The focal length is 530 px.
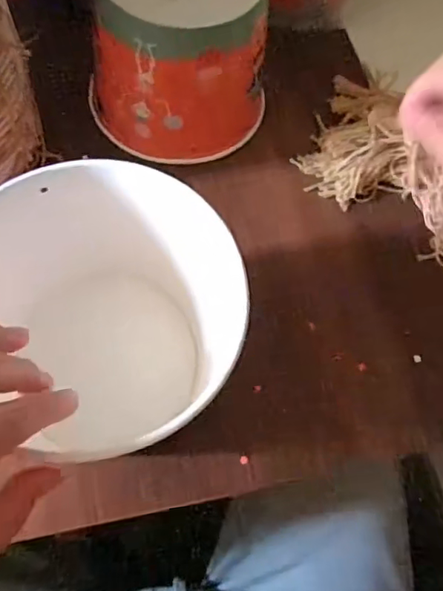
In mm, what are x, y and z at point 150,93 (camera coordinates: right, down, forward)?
(-56, -159, 399)

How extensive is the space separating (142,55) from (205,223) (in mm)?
165

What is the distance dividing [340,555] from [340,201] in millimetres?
301

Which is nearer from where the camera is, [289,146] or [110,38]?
[110,38]

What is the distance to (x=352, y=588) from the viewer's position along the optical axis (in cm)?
47.4

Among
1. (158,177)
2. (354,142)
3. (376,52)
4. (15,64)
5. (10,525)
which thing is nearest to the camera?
(10,525)

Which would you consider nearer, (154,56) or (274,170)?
(154,56)

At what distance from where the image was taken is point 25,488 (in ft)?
0.788

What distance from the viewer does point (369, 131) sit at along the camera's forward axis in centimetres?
45.9

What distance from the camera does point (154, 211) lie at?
311mm

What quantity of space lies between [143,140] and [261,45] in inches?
4.83

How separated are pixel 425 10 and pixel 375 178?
36.6 cm

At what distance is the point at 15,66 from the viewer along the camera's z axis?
1.197 feet

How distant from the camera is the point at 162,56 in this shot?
374mm

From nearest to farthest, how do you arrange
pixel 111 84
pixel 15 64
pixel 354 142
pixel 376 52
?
1. pixel 15 64
2. pixel 111 84
3. pixel 354 142
4. pixel 376 52

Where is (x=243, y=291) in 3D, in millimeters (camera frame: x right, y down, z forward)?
(11, -3, 280)

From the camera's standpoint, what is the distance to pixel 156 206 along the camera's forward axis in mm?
308

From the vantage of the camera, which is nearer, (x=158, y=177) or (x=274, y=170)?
(x=158, y=177)

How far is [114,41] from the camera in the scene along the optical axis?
0.383 meters

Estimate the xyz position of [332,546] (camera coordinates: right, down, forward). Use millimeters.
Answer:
(93, 211, 482)

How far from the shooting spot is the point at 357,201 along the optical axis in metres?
0.472

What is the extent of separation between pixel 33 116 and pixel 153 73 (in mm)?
116

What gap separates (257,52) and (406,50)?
0.406 meters
